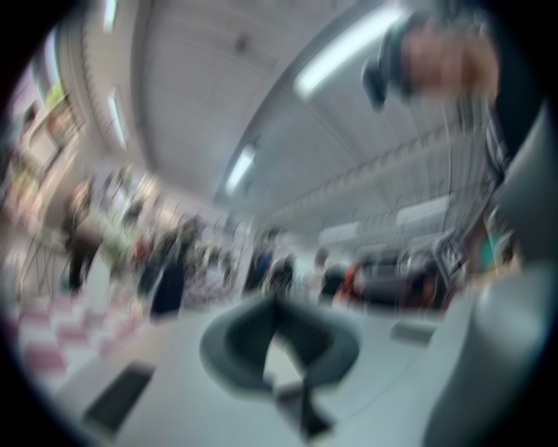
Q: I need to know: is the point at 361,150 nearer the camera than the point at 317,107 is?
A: no
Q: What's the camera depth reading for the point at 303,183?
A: ~8.8 feet
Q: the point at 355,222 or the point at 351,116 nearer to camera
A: the point at 351,116
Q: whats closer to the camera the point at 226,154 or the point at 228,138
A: the point at 228,138
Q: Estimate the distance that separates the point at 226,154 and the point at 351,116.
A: ~7.0 feet
